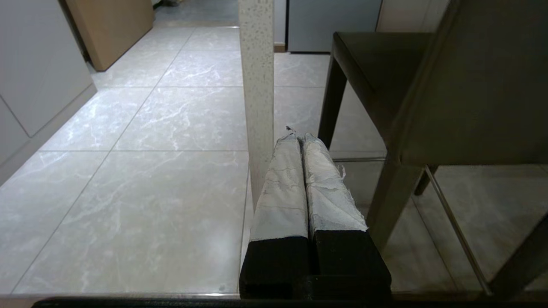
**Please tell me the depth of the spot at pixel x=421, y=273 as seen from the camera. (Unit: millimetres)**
About 805 mm

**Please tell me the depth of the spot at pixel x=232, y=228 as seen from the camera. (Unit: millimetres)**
About 915 mm

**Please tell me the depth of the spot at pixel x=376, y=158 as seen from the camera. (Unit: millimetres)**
About 1044 mm

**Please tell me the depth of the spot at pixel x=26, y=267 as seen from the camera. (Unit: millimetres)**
About 807 mm

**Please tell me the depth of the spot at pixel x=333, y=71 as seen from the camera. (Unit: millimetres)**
About 703 mm

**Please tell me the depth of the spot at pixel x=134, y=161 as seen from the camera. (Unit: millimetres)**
About 1150 mm

